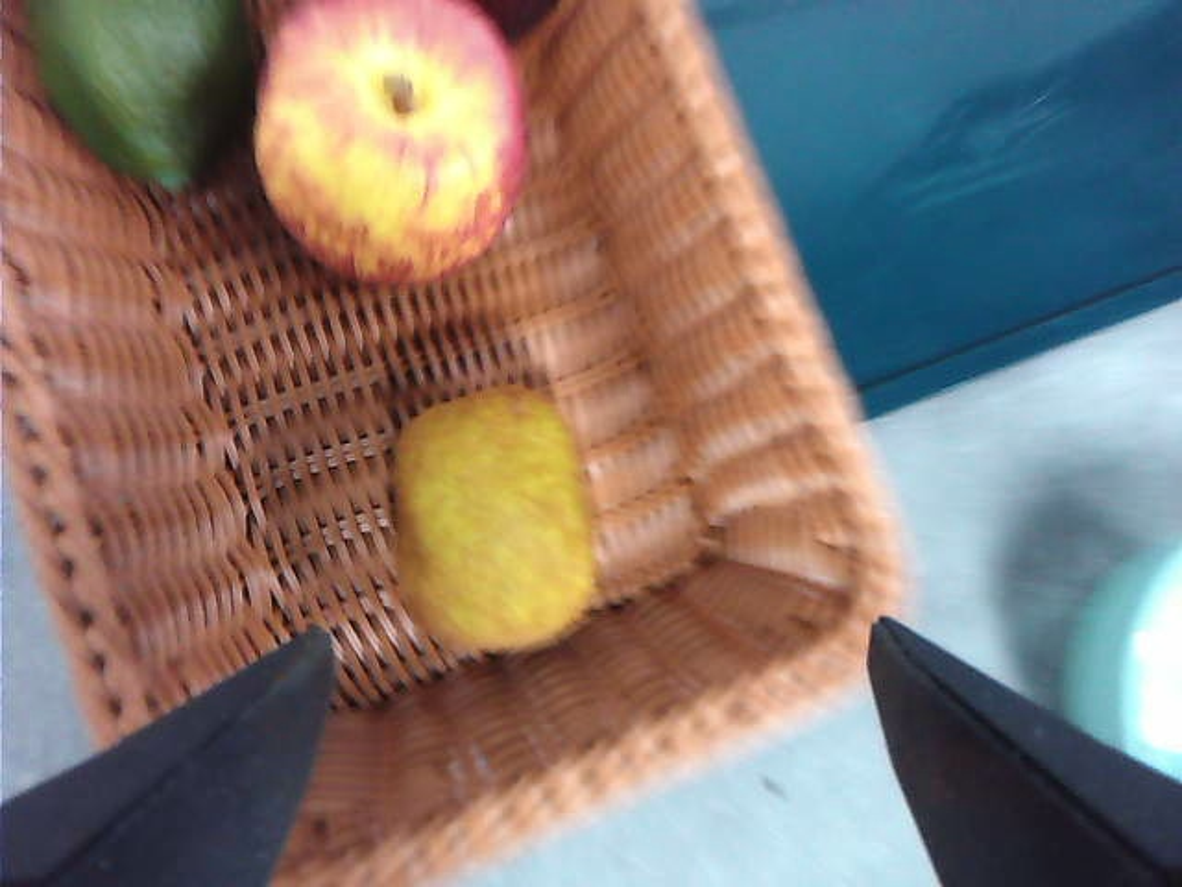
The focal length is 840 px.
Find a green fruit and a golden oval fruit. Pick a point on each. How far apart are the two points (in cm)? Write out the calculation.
Green fruit: at (130, 76), depth ≈ 21.3 cm
Golden oval fruit: at (494, 523), depth ≈ 21.1 cm
Gap across the image ≈ 14.6 cm
Depth gap = 21.3 - 21.1 = 0.2 cm
Straight-line distance = √(gap across the image² + depth gap²) = √(14.6² + 0.2²) = 14.6 cm
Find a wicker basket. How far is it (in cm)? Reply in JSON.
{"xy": [739, 464], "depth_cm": 25.1}
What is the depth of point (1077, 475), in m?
0.306
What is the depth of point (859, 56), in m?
0.313
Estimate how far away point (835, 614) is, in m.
0.222
